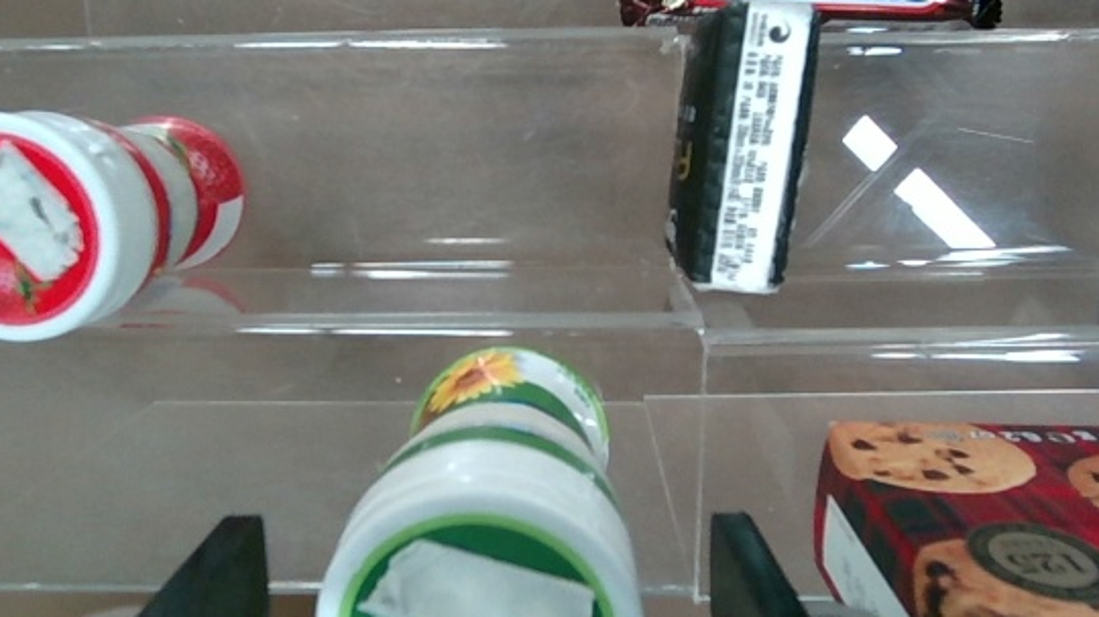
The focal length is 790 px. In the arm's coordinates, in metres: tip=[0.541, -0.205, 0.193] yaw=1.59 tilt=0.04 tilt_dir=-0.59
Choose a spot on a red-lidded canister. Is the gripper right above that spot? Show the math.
Red-lidded canister: at (53, 218)
Going straight down, the gripper lands at: (491, 525)
Offset right in the picture ≈ -0.103 m
Offset up in the picture ≈ 0.059 m
Picture right, in the arm's axes = (cos(yaw), sin(yaw)) = (cos(1.59), sin(1.59)) = (-0.019, 1.000)
Picture up, in the arm's axes = (-sin(yaw), cos(yaw)) = (-1.000, -0.019)
Move = offset right * picture right + offset up * picture up = -0.103 * (-0.019, 1.000) + 0.059 * (-1.000, -0.019) = (-0.057, -0.104) m
Target = tip + move = (0.541, -0.205) + (-0.057, -0.104) = (0.484, -0.309) m
Length of the move = sqrt((-0.057)^2 + (-0.104)^2) = 0.119 m
Lined up (within 0.02 m)? 0.119 >= 0.02, so no
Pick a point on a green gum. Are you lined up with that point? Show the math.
Green gum: at (481, 581)
Going straight down, the gripper lands at: (491, 525)
Offset right in the picture ≈ 0.001 m
Offset up in the picture ≈ 0.005 m (as if seen from straight overhead; perspective puts the point's pixel below the landing spot)
Picture right, in the arm's axes = (cos(yaw), sin(yaw)) = (cos(1.59), sin(1.59)) = (-0.019, 1.000)
Picture up, in the arm's axes = (-sin(yaw), cos(yaw)) = (-1.000, -0.019)
Move = offset right * picture right + offset up * picture up = 0.001 * (-0.019, 1.000) + 0.005 * (-1.000, -0.019) = (-0.005, 0.001) m
Target = tip + move = (0.541, -0.205) + (-0.005, 0.001) = (0.536, -0.204) m
Length of the move = sqrt((-0.005)^2 + 0.001^2) = 0.005 m
Lined up (within 0.02 m)? 0.005 < 0.02, so yes
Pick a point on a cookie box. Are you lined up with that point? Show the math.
Cookie box: at (1004, 536)
Going straight down, the gripper lands at: (491, 525)
Offset right in the picture ≈ 0.100 m
Offset up in the picture ≈ -0.003 m
Picture right, in the arm's axes = (cos(yaw), sin(yaw)) = (cos(1.59), sin(1.59)) = (-0.019, 1.000)
Picture up, in the arm's axes = (-sin(yaw), cos(yaw)) = (-1.000, -0.019)
Move = offset right * picture right + offset up * picture up = 0.100 * (-0.019, 1.000) + (-0.003) * (-1.000, -0.019) = (0.001, 0.100) m
Target = tip + move = (0.541, -0.205) + (0.001, 0.100) = (0.542, -0.105) m
Length of the move = sqrt(0.001^2 + 0.100^2) = 0.100 m
Lined up (within 0.02 m)? 0.100 >= 0.02, so no
